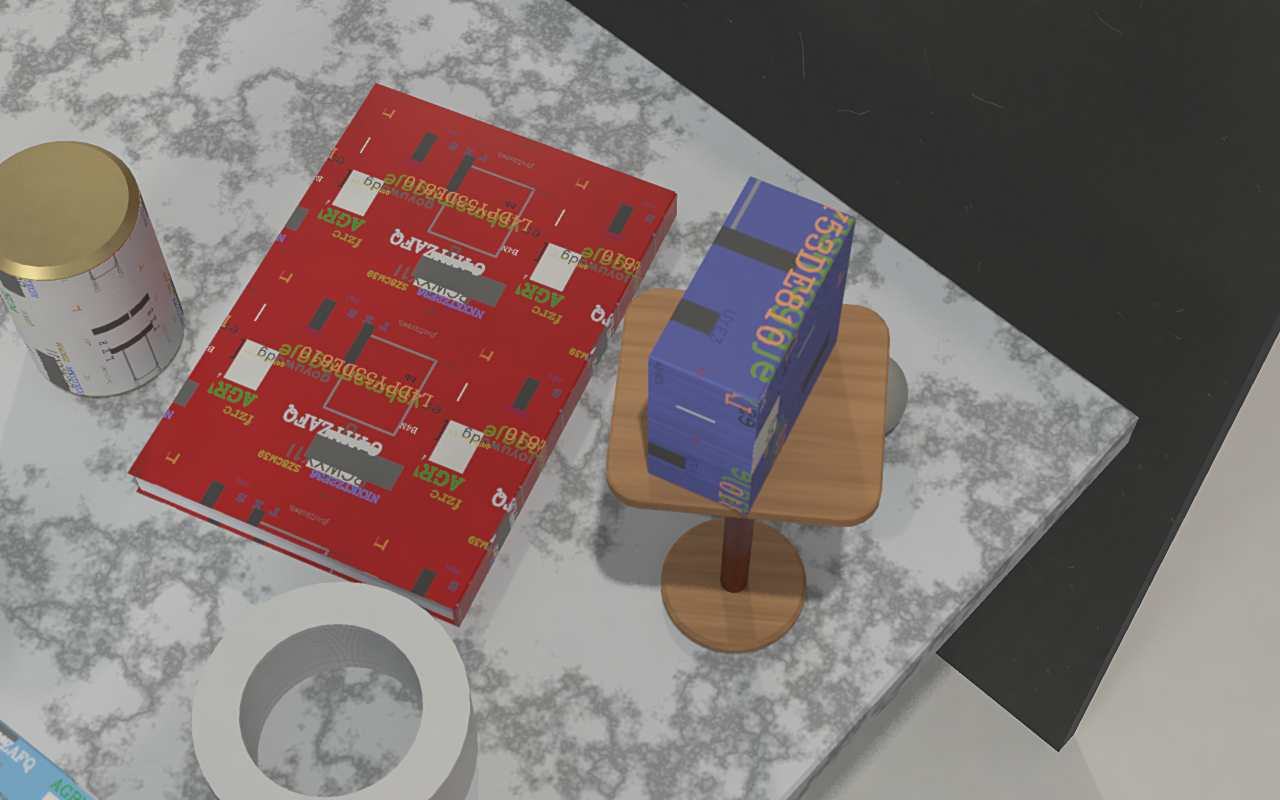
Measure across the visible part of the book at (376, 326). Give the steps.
True size ≈ 17.1 cm
Edges: (260, 265), (565, 425)
Size in the image = √((565 − 260)² + (425 − 265)²) = 344 px
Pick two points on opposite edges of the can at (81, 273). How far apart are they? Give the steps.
True size ≈ 12.5 cm
Edges: (35, 146), (124, 391)
Size in the image = √((124 − 35)² + (391 − 146)²) = 261 px
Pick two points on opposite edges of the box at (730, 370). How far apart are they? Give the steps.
True size ≈ 11.7 cm
Edges: (673, 483), (817, 203)
Size in the image = √((817 − 673)² + (483 − 203)²) = 315 px
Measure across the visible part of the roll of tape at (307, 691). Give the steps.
True size ≈ 11.3 cm
Edges: (196, 691), (469, 691)
Size in the image = 469 − 196 = 273 px
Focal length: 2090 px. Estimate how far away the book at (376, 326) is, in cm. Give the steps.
Distance from the camera = focal length × true size / size in the image = 2090 × 17.1 / 344 = 103.9 cm
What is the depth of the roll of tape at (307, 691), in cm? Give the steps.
Distance from the camera = focal length × true size / size in the image = 2090 × 11.3 / 273 = 86.5 cm
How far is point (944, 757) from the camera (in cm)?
162.5
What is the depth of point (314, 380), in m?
0.974
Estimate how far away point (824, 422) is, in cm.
78.7
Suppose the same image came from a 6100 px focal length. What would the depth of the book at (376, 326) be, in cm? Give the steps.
Distance from the camera = focal length × true size / size in the image = 6100 × 17.1 / 344 = 303.2 cm
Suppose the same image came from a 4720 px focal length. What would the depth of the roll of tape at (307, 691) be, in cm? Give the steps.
Distance from the camera = focal length × true size / size in the image = 4720 × 11.3 / 273 = 195.4 cm
